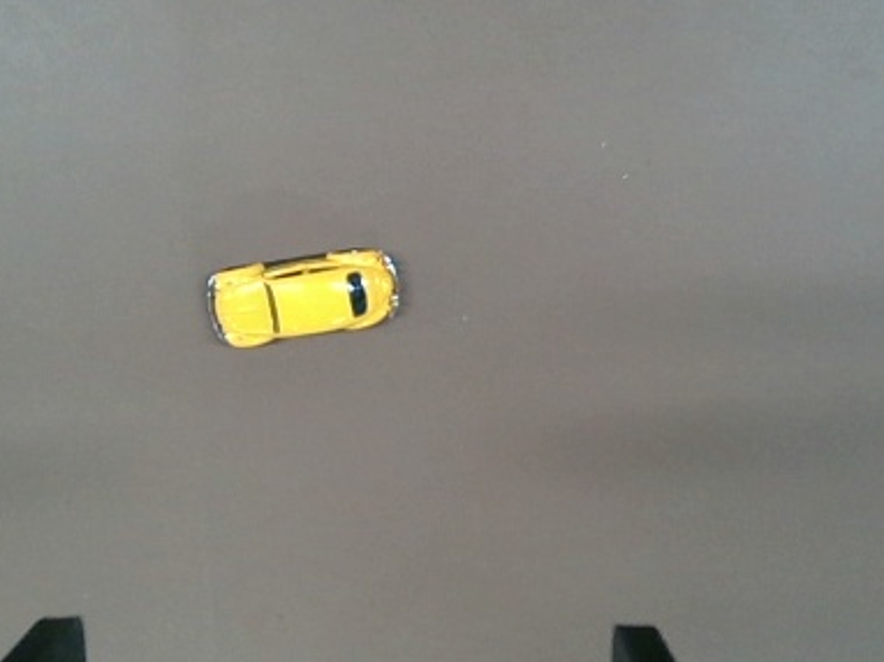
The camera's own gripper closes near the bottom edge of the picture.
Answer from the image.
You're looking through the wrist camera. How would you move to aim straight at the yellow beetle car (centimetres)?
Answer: 7.1 cm to the left and 2.8 cm up
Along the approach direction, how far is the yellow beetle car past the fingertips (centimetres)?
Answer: 35.6 cm
